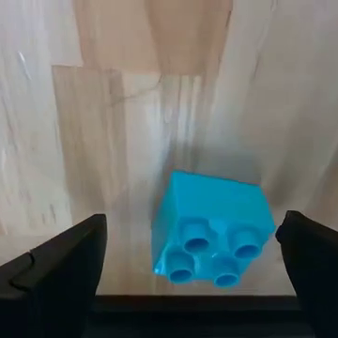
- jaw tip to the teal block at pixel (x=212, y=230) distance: 2 cm
